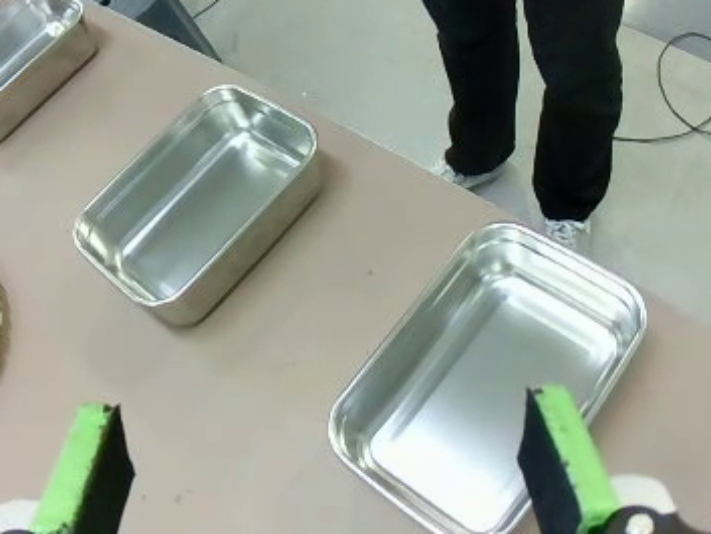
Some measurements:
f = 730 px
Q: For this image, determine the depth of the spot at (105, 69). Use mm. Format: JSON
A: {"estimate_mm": 705}
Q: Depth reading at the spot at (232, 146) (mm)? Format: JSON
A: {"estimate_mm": 608}
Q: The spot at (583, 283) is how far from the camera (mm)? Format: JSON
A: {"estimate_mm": 446}
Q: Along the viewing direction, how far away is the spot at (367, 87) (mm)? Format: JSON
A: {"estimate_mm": 1882}
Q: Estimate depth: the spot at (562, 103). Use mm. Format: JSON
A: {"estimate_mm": 1169}
